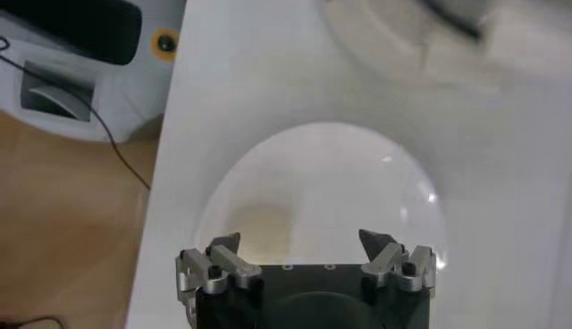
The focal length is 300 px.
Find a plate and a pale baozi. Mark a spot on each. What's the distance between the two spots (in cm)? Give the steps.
Plate: at (358, 180), depth ≈ 37.2 cm
Pale baozi: at (260, 228), depth ≈ 35.2 cm
Gap across the image ≈ 13.4 cm
Depth gap = 37.2 - 35.2 = 2.0 cm
Straight-line distance = sqrt(gap across the image^2 + depth gap^2) = sqrt(13.4^2 + 2.0^2) = 13.5 cm
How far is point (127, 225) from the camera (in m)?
1.071
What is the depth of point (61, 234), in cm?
103.1
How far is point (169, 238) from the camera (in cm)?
33.8
